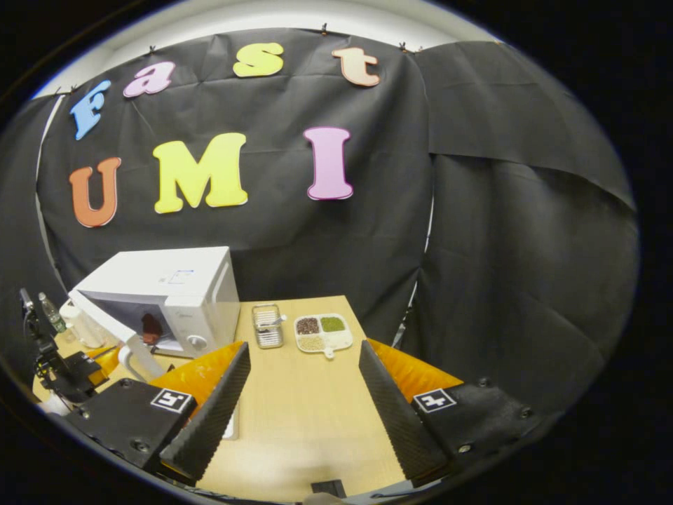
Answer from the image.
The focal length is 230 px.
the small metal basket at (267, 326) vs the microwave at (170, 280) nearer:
the microwave
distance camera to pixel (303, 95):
62.5 centimetres
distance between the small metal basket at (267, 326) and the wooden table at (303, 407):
27.1 centimetres
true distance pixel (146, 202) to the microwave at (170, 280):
45.1 centimetres
